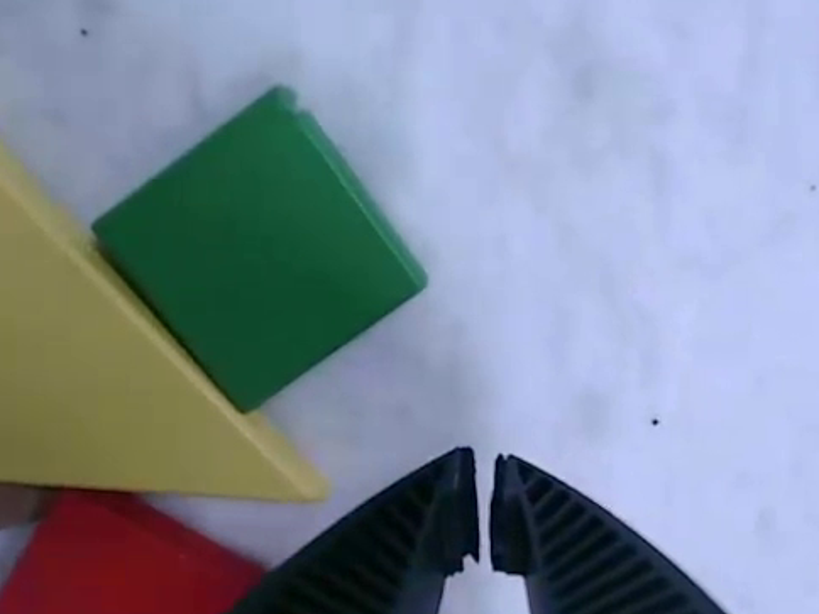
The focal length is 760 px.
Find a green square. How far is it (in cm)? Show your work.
Pixel: (259, 268)
Edges: (185, 154), (332, 351)
Span in the image = √((332 − 185)² + (351 − 154)²) = 246 px
True span ≈ 3.5 cm
Distance = focal length × true span / span in the image = 760 × 3.5 / 246 = 10.8 cm
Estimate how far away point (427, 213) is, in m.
0.122
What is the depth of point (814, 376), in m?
0.132
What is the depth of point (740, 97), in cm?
12.0
